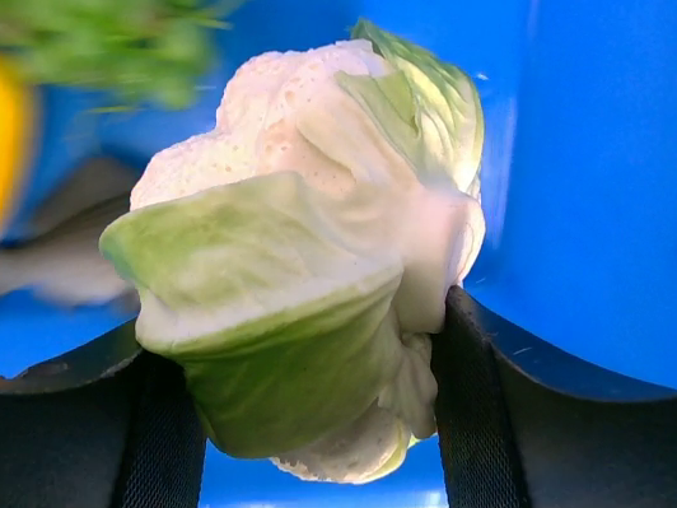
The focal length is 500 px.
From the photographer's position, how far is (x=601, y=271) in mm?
228

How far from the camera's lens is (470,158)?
13.1cm

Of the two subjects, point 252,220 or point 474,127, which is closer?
point 252,220

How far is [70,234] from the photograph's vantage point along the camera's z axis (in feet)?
0.824

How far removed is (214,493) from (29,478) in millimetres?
169

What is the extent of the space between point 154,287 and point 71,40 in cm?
19.0

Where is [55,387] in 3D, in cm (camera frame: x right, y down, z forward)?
(-4.4, 2.1, 7.3)

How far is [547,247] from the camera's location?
0.856ft

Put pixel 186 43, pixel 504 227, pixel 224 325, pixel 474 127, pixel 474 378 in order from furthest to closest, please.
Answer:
pixel 504 227, pixel 186 43, pixel 474 127, pixel 474 378, pixel 224 325

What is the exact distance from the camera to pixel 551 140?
0.250 meters

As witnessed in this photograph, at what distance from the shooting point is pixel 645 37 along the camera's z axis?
192 millimetres

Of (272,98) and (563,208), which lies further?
(563,208)

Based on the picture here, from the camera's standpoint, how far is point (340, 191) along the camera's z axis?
10.2 cm

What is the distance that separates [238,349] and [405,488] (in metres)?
0.169

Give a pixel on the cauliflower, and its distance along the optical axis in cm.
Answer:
(293, 214), 9.4 cm

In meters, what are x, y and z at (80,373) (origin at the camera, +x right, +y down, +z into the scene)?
(-0.044, 0.020, 0.081)

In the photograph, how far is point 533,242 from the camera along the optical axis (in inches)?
10.68

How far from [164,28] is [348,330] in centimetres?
19.6
